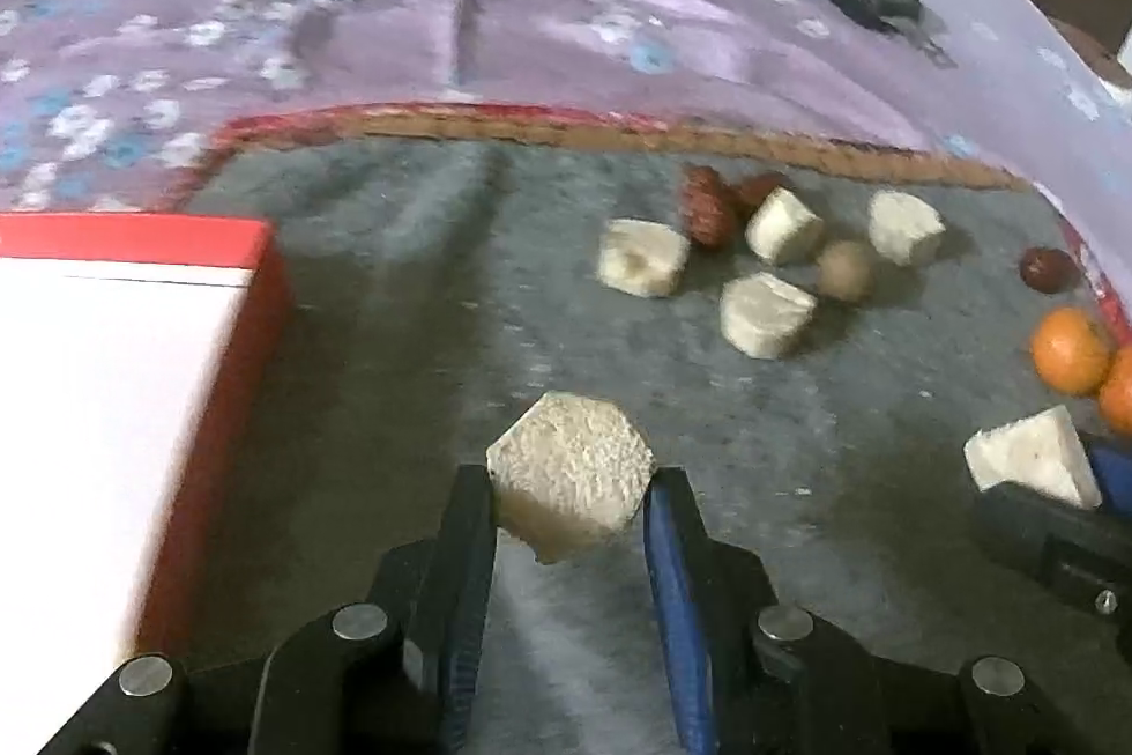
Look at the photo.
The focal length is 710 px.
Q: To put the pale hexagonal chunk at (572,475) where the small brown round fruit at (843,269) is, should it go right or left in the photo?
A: right
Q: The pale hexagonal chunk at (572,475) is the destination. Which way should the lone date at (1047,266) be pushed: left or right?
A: left
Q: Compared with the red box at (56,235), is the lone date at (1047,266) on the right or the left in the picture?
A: right
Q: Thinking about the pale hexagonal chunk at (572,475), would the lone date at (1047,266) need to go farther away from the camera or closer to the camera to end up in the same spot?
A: closer
